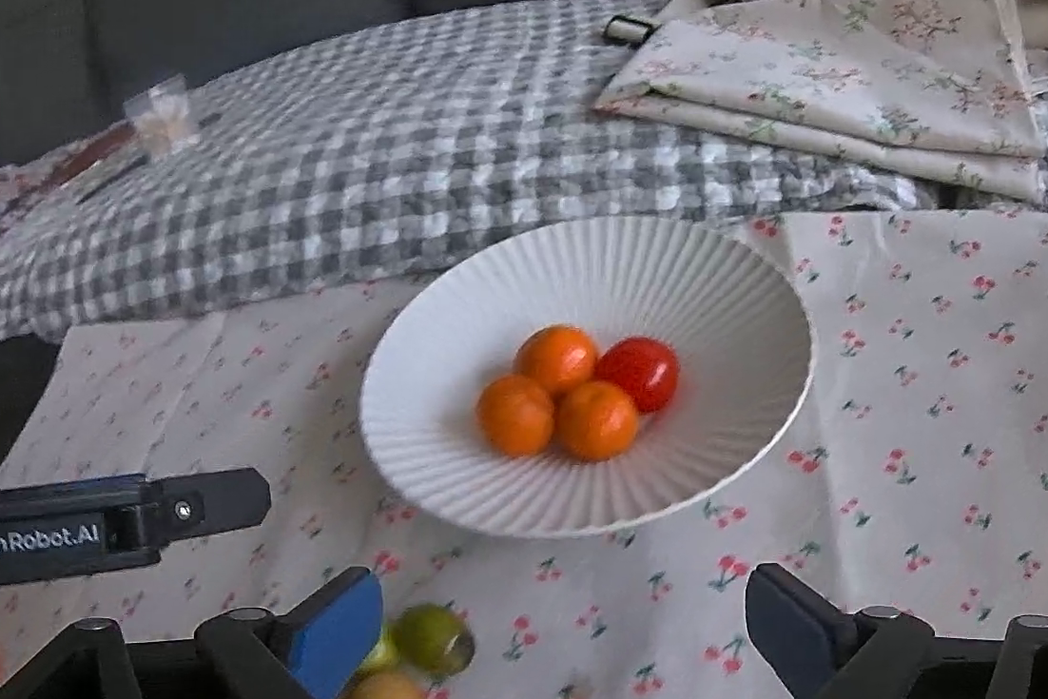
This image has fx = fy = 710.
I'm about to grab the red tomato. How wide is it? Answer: ~3.7 centimetres
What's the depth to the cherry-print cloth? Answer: ~28.8 centimetres
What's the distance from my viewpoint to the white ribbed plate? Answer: ~38.0 centimetres
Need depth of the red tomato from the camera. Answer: ~32.1 centimetres
